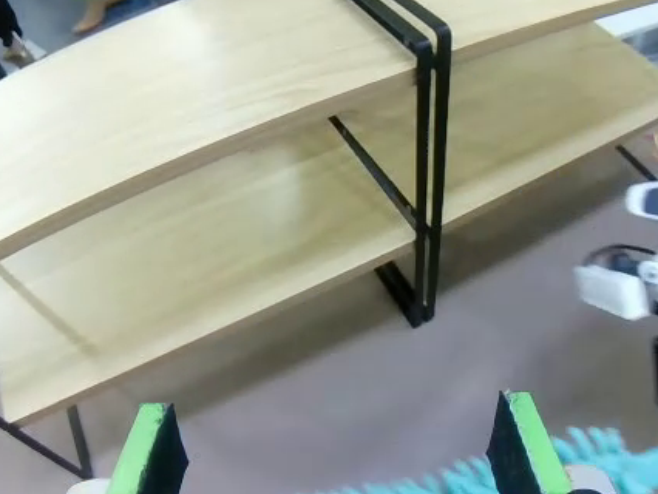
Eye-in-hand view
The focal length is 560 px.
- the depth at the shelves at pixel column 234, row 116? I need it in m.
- The camera is separated from the shelves at pixel column 234, row 116 by 0.330 m.
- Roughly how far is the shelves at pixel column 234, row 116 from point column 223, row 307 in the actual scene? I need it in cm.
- Between the shelves at pixel column 234, row 116 and point column 223, row 307, the distance is 18.6 cm.
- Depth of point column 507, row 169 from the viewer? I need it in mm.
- From where the picture was taken, point column 507, row 169 is about 518 mm away.
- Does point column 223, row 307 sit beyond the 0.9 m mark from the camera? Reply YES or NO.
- NO.
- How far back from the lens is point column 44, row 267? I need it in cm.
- Point column 44, row 267 lies at roughly 51.2 cm from the camera.
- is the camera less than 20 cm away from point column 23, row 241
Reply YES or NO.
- NO.
